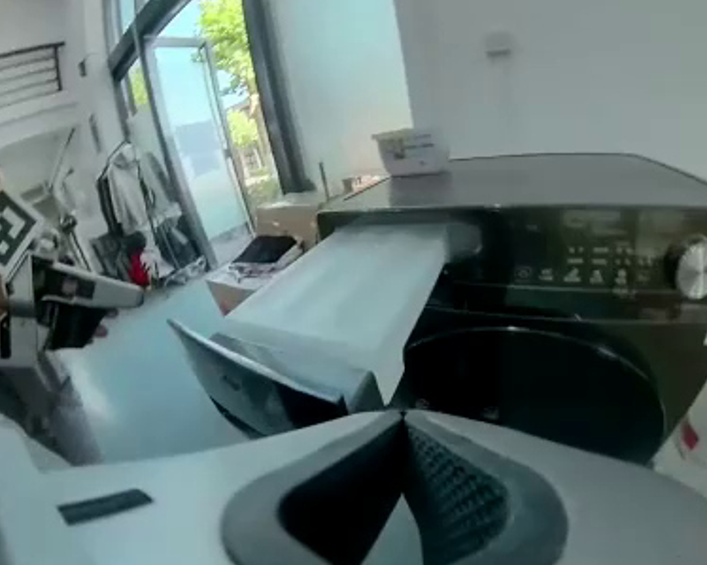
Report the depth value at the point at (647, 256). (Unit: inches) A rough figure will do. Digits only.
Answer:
8
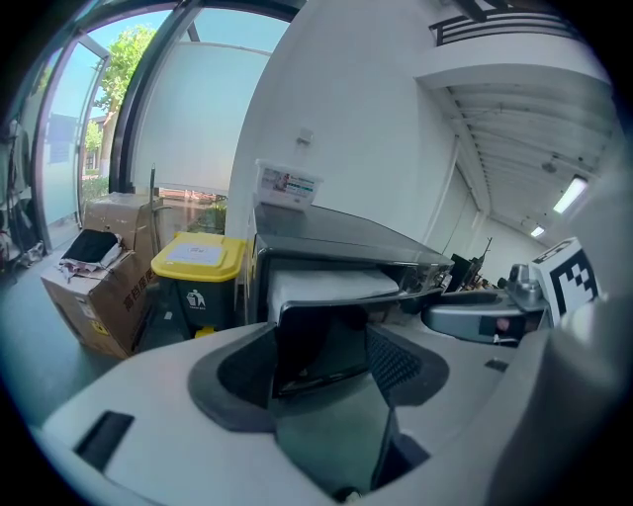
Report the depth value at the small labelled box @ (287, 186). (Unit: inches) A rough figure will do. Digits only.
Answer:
13
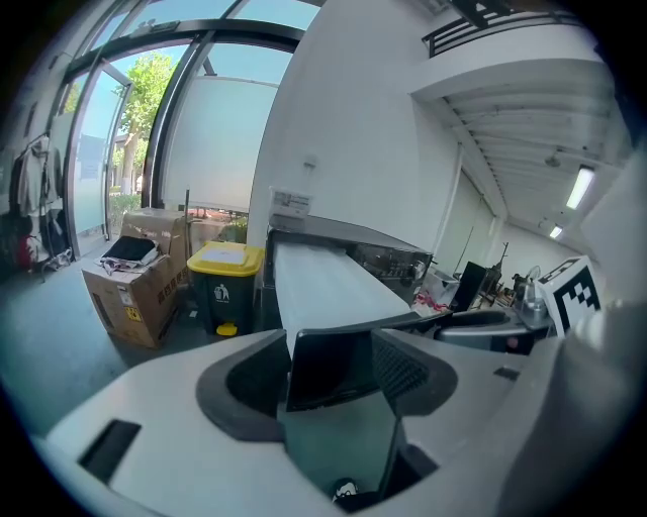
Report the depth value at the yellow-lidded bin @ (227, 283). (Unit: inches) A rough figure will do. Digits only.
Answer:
27
